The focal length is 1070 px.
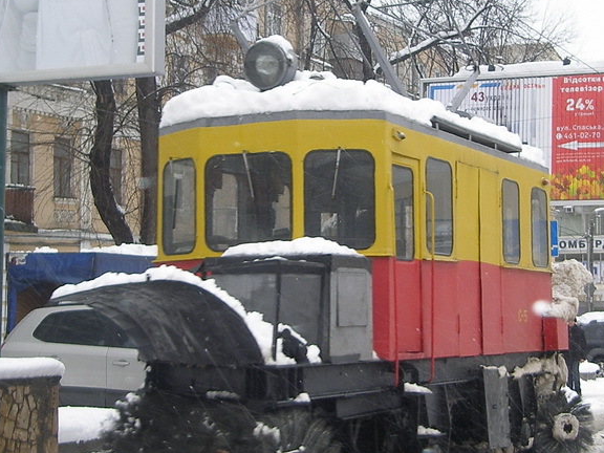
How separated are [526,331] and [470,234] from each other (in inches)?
75.8

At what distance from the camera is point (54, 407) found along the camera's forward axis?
365 inches

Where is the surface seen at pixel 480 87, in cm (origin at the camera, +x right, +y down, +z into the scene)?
(427, -332, 2538)

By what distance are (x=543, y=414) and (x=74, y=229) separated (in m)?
19.6

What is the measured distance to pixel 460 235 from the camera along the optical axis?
9.15 metres

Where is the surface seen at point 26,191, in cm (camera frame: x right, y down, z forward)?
(-679, -87, 2659)

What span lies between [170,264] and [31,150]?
19242 mm

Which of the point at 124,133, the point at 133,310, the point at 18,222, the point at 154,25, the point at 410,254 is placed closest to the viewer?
the point at 133,310

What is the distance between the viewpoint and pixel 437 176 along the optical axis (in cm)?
876

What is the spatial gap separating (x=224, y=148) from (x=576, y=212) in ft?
146

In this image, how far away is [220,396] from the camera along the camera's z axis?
7212 mm

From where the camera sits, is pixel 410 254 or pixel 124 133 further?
pixel 124 133

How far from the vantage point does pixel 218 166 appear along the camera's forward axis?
819cm

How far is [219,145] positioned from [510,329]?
12.4 feet

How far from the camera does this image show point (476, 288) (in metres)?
9.48

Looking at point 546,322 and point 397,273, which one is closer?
point 397,273

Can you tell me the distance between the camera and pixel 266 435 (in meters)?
6.76

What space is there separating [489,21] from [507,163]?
48.9ft

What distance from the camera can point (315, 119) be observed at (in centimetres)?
800

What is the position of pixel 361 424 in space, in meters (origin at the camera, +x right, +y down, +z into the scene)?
(0.45, 1.49, 8.11)

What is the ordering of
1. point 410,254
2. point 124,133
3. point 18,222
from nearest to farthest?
1. point 410,254
2. point 124,133
3. point 18,222

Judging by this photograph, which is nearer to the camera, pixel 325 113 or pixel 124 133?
pixel 325 113

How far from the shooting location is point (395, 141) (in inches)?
318
